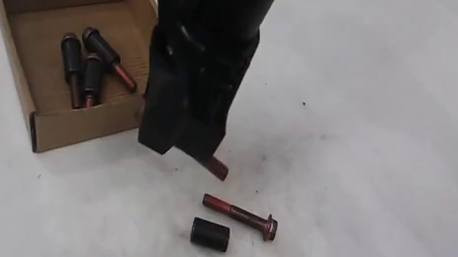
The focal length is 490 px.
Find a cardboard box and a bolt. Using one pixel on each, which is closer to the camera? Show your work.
Cardboard box: pixel (49, 0), depth ≈ 45.4 cm
Bolt: pixel (267, 226), depth ≈ 38.0 cm
Depths: 38.0 < 45.4
Closer to the camera: bolt
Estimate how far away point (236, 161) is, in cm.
42.5
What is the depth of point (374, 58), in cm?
55.0
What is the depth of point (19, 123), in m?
0.385
